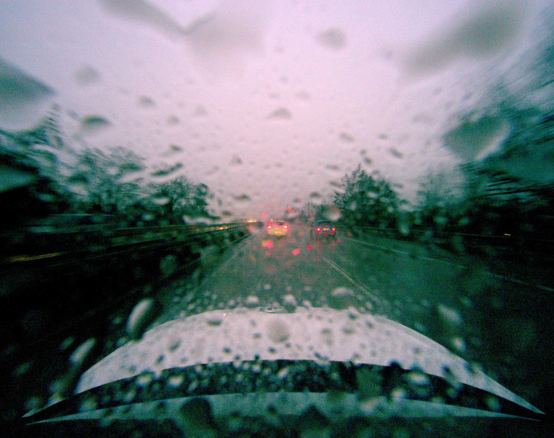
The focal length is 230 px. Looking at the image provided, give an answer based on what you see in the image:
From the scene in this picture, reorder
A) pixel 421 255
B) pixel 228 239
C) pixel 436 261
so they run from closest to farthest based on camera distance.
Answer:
pixel 436 261
pixel 421 255
pixel 228 239

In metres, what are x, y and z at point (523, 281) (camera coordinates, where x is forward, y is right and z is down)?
(5.64, 5.91, 1.48)

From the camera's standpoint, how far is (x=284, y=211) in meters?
18.2

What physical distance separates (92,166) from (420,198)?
35820 mm

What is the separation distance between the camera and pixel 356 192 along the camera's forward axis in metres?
38.3

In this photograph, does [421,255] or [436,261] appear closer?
[436,261]

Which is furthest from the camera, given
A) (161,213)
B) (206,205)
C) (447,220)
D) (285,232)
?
(161,213)

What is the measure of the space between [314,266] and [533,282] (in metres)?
5.20

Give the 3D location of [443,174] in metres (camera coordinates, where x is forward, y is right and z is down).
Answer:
(24.07, 17.09, -4.49)

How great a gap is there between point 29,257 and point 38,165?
20.6m

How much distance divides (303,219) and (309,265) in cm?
1039

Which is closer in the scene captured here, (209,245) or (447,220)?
(209,245)

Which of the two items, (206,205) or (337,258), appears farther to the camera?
(337,258)

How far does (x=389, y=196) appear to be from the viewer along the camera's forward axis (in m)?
38.1

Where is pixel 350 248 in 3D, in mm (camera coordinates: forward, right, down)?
(17261, 5458, 2190)

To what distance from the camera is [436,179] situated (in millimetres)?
24441

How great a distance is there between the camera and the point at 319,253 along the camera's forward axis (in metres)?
17.4

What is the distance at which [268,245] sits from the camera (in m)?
18.2

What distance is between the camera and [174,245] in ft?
27.3

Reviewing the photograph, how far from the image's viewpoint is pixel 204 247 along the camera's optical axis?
1154 cm

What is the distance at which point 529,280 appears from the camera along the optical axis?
5621 mm

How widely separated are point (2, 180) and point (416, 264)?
88.8ft

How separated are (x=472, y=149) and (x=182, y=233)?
55.4 feet
